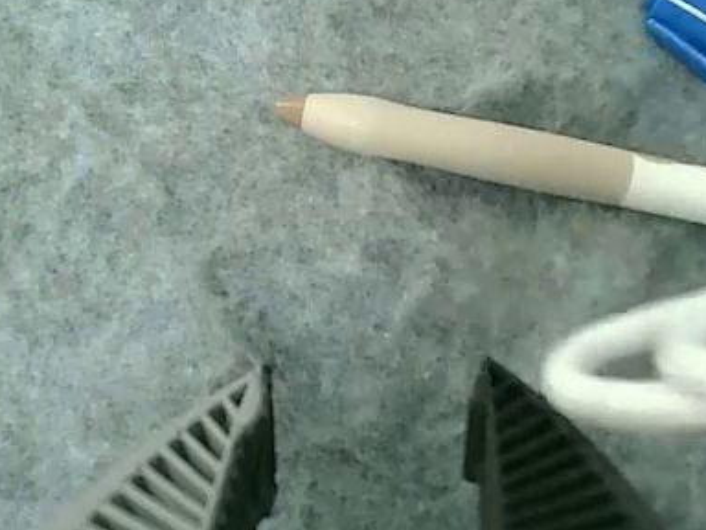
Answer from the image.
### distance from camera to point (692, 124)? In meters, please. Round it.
About 0.18 meters from the camera.

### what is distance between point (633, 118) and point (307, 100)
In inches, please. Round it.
Approximately 3 inches.

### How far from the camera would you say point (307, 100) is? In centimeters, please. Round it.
It's roughly 17 centimeters from the lens.

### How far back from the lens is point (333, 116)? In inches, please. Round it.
The camera is 7 inches from point (333, 116).

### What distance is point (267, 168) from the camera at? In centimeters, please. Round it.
About 18 centimeters from the camera.

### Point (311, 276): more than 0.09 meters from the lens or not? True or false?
True.

